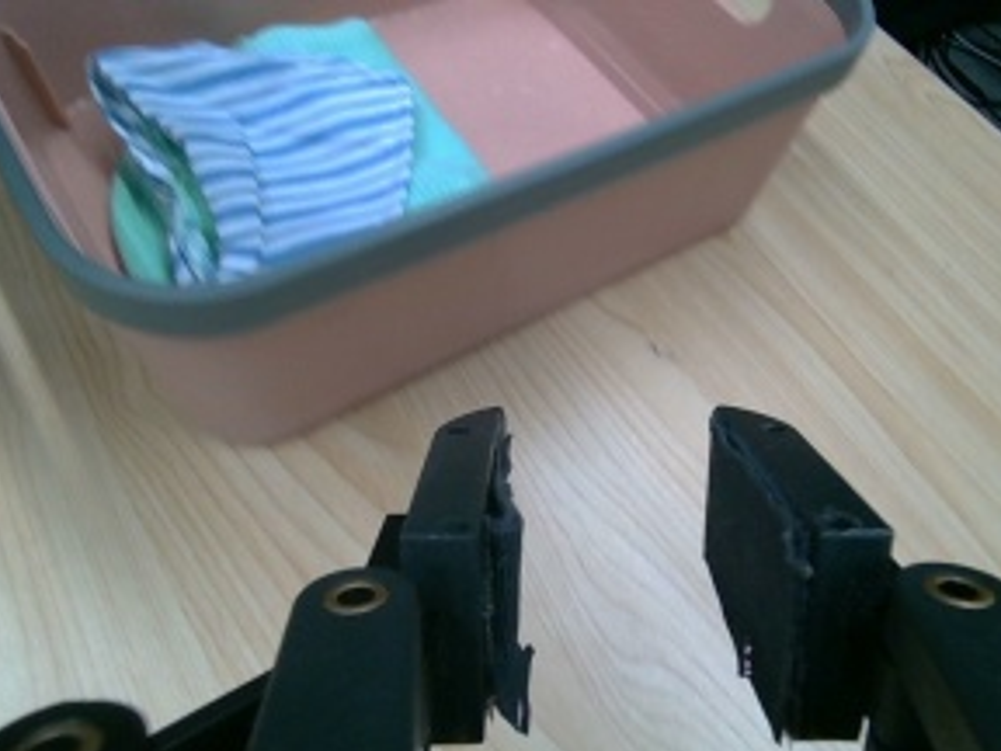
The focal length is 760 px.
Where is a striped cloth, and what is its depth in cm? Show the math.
Pixel: (265, 137)
Edges: (128, 167), (412, 149)
Apparent size = √((412 − 128)² + (167 − 149)²) = 285 px
Real size ≈ 9.9 cm
Depth = focal length × real size / apparent size = 760 × 9.9 / 285 = 26.4 cm
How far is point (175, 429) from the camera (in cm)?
24.4
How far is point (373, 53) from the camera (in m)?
0.309
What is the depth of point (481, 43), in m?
0.351
